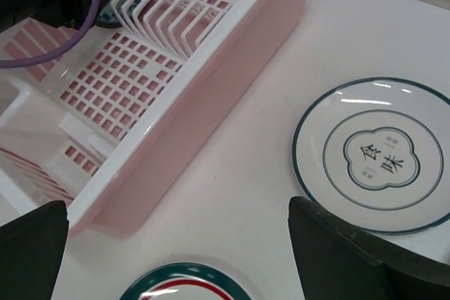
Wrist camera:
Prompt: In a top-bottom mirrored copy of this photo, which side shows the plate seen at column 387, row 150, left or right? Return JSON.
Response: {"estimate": "right"}

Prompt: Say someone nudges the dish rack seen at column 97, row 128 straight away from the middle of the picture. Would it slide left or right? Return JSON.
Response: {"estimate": "left"}

